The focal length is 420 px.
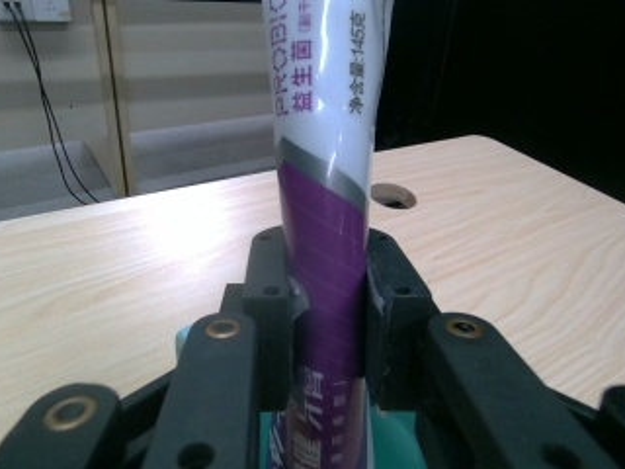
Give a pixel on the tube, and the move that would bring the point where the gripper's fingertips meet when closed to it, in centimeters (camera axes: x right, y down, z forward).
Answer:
(331, 243), offset (0.2, -0.5, -2.8)

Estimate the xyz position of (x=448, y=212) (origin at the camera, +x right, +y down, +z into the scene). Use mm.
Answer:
(132, -22, 427)

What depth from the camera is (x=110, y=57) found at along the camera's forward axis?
3.832ft

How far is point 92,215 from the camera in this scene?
0.33 m

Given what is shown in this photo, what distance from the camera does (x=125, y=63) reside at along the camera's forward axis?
1.22 m

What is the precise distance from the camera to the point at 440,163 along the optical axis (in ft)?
1.70

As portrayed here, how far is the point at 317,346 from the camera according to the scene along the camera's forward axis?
8.8 centimetres

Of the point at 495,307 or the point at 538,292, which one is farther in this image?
the point at 538,292

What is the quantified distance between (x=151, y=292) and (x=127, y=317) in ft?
0.08

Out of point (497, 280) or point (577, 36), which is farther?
point (577, 36)

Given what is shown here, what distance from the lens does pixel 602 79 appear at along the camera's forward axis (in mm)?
880

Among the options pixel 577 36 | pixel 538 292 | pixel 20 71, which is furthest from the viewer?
pixel 20 71

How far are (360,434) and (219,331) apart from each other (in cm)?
4.5

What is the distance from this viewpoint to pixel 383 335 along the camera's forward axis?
0.258 ft

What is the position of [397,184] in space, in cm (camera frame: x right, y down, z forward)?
(8.9, -5.3, 45.6)

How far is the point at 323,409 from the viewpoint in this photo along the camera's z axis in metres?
0.09

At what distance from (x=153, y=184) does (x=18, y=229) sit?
130.1 centimetres

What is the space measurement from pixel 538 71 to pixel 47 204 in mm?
1459

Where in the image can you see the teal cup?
(393,440)
